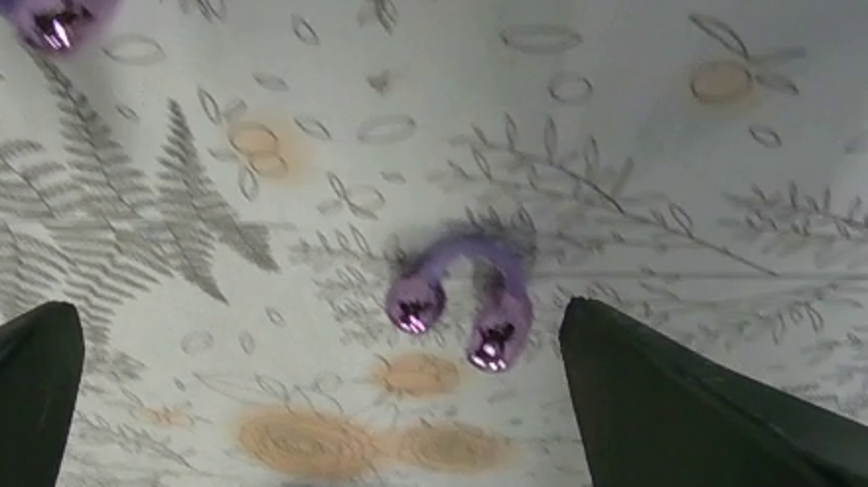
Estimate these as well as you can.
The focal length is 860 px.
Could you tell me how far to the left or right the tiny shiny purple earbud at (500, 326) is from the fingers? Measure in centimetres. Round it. 4 right
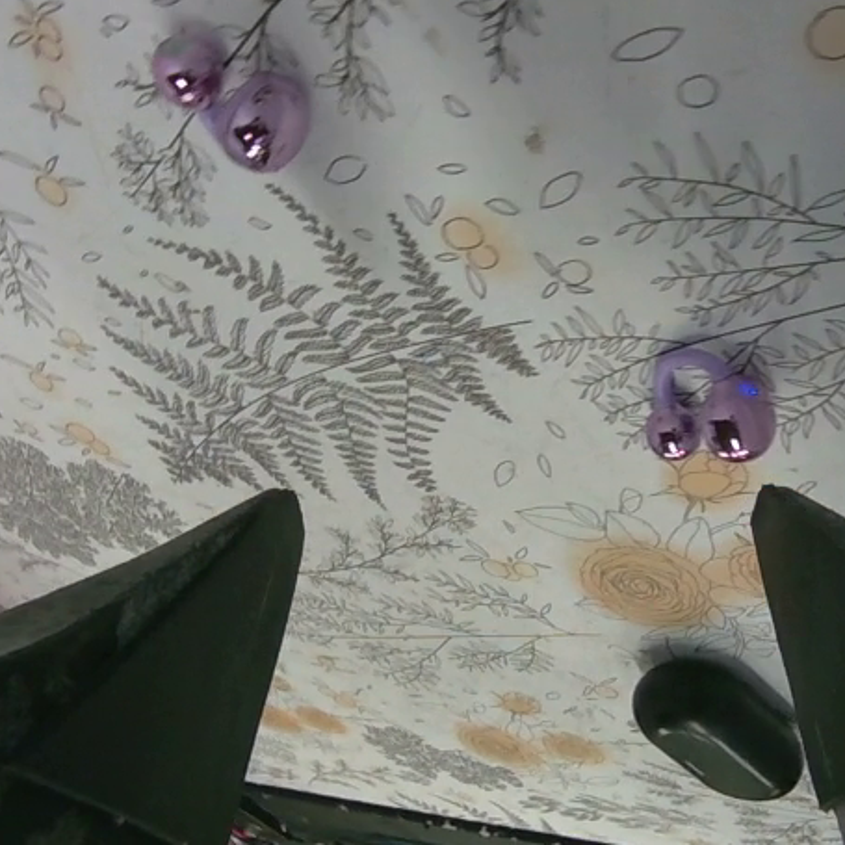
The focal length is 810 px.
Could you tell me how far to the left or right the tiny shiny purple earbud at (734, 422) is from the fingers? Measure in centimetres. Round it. 4 right
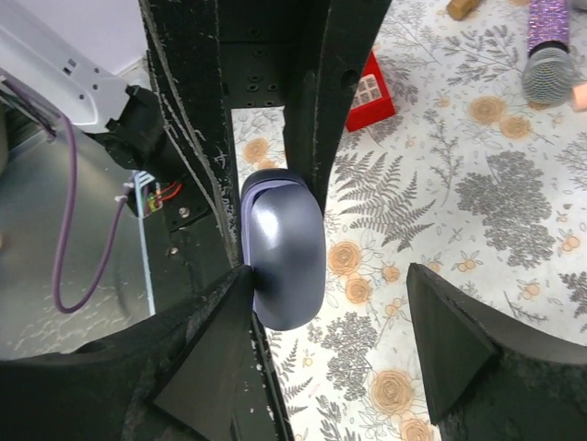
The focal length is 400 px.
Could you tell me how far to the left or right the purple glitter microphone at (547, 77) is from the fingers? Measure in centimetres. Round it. 22 right
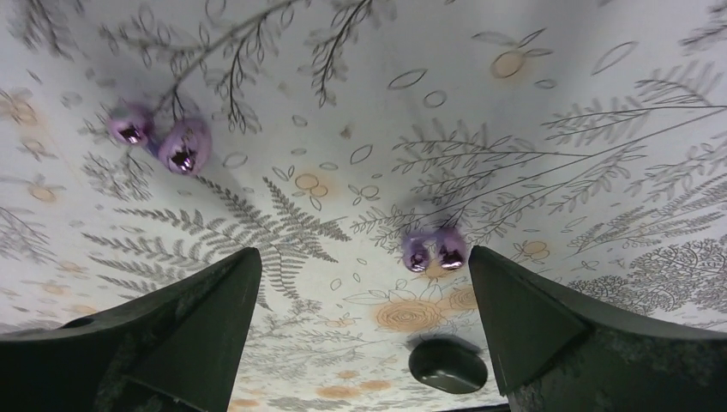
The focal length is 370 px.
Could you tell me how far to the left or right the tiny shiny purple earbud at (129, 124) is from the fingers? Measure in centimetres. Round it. 7 left
